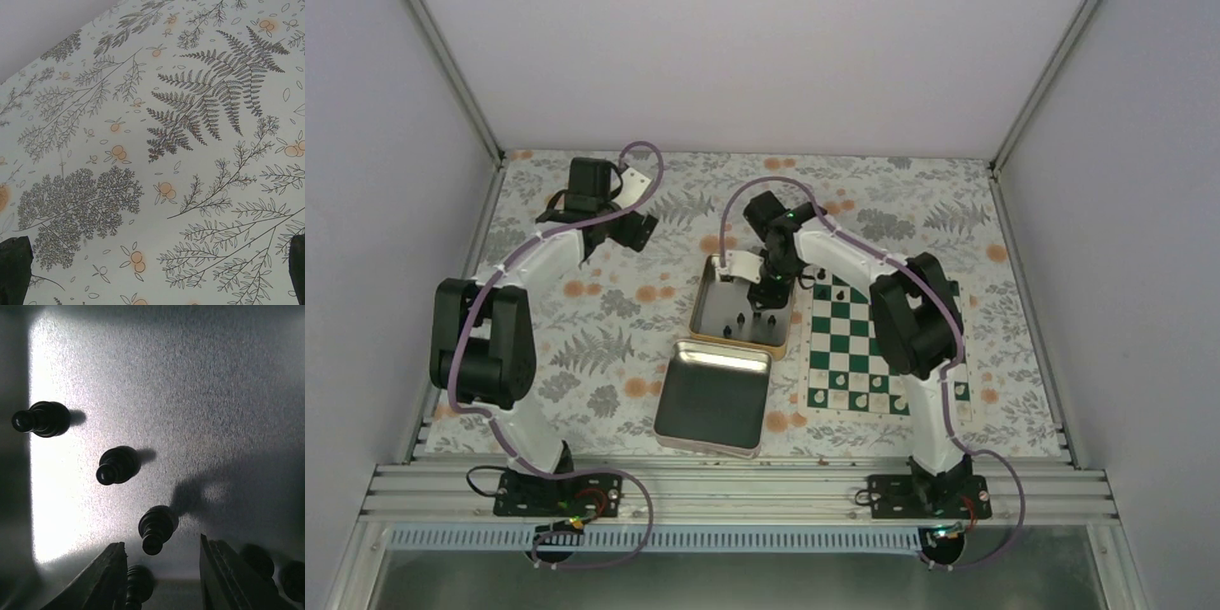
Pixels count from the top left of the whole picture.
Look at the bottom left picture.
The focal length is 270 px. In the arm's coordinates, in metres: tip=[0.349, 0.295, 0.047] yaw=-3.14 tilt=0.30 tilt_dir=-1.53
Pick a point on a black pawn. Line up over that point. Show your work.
Black pawn: at (155, 528)
Going straight down, the gripper lands at: (170, 530)
Gap right in the picture ≈ -0.007 m
Gap up in the picture ≈ 0.002 m
Picture right, in the arm's axes = (cos(yaw), sin(yaw)) = (cos(-3.14), sin(-3.14)) = (-1.000, -0.002)
Picture up, in the arm's axes = (-sin(yaw), cos(yaw)) = (0.002, -1.000)
Move = gap right · picture right + gap up · picture up = -0.007 · (-1.000, -0.002) + 0.002 · (0.002, -1.000) = (0.007, -0.002) m
Goal = tip + move = (0.349, 0.295) + (0.007, -0.002) = (0.356, 0.293) m
Length of the move = √(0.007² + (-0.002)²) = 0.007 m
Lined up already (within 0.02 m)? 0.007 < 0.02, so yes
